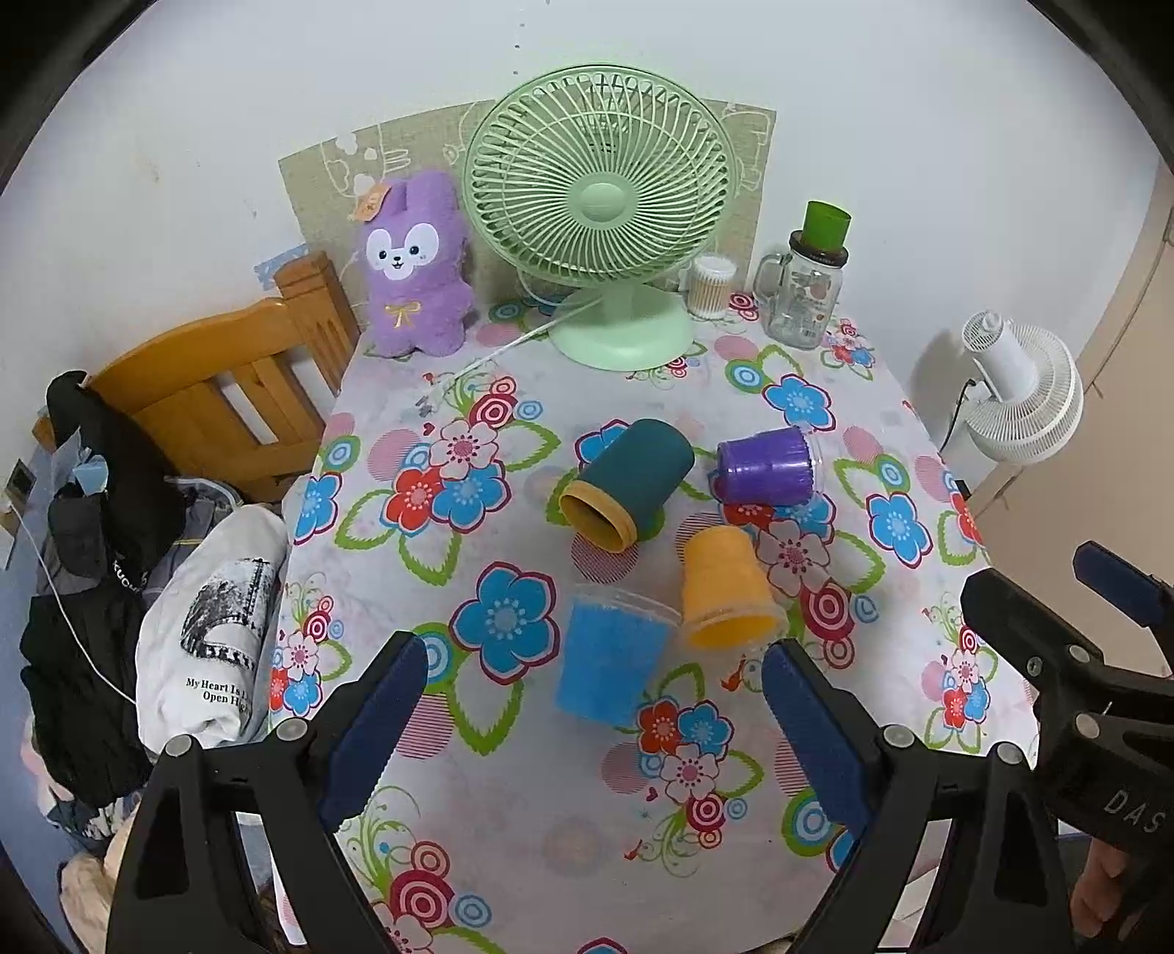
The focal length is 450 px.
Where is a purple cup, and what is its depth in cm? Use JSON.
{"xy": [765, 464], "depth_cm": 34.1}
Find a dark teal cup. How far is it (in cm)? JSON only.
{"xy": [628, 485], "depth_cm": 33.4}
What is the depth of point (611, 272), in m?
0.351
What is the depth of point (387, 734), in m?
0.086
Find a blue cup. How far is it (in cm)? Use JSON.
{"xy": [611, 659], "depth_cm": 26.1}
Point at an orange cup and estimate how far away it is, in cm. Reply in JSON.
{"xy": [727, 591], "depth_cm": 27.3}
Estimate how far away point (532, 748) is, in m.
0.284
